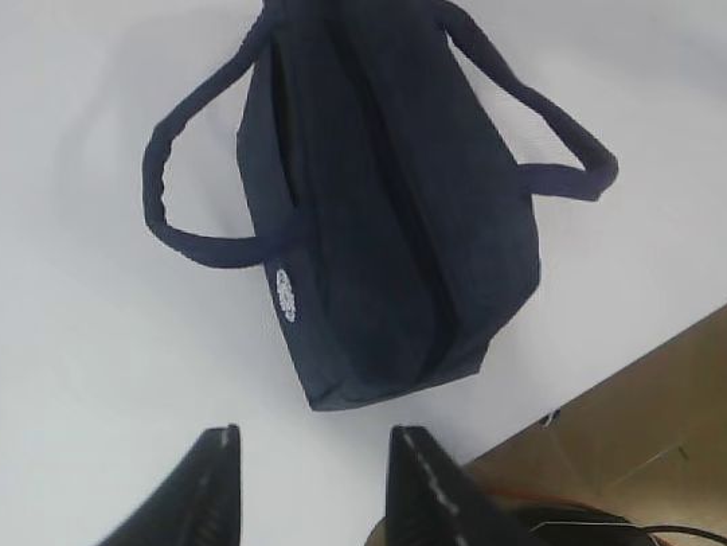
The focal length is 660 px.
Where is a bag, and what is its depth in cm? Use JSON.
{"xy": [390, 194], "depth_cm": 30.4}
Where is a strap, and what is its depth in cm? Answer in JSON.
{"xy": [561, 180], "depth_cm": 32.0}
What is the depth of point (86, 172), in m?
0.508
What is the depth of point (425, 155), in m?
0.308
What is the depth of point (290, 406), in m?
0.457
